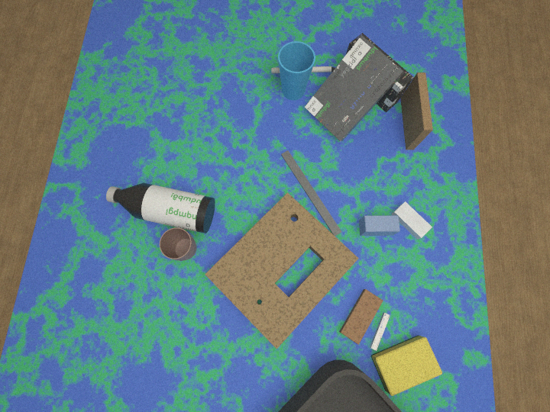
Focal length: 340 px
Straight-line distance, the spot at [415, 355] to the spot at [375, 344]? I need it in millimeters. roughly 66 mm
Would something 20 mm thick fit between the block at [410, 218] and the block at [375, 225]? no
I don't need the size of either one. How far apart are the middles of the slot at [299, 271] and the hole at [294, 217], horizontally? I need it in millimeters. roughly 100 mm
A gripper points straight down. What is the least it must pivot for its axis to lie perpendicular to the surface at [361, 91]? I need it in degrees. roughly 37°
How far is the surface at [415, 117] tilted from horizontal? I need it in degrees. roughly 90°
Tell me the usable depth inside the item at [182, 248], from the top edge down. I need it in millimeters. roughly 72 mm
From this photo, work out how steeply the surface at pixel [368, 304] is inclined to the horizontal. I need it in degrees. roughly 0°
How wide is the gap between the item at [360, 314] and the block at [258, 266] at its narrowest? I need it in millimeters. roughly 46 mm
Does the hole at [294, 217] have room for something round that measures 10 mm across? yes
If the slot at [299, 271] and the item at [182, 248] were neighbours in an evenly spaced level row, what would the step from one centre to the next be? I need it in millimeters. roughly 220 mm
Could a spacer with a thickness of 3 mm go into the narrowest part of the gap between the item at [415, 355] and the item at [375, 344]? yes
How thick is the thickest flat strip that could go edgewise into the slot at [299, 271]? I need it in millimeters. roughly 35 mm
